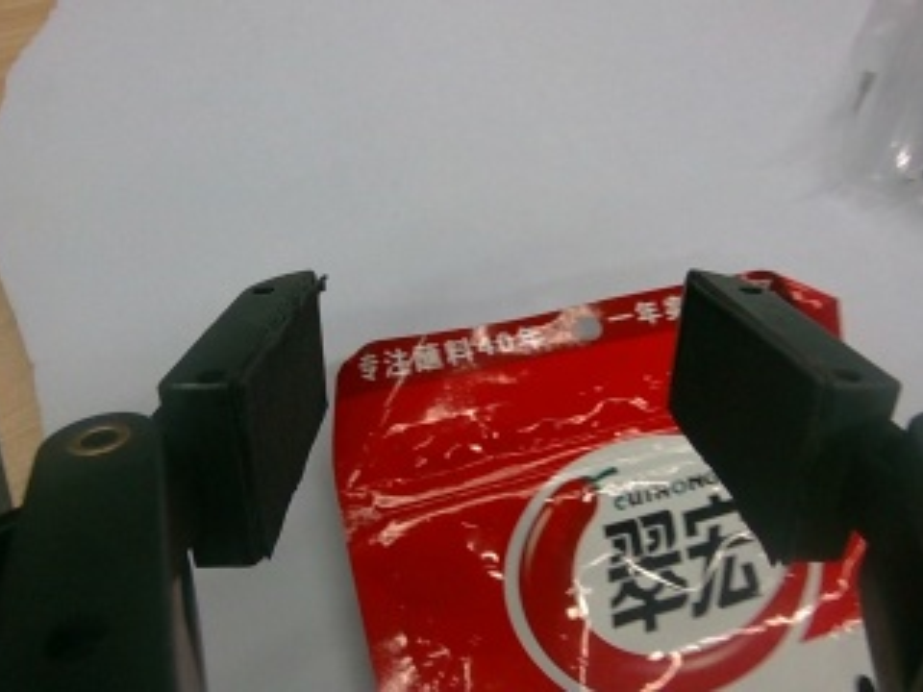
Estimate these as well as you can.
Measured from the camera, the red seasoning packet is 15.9 cm away.
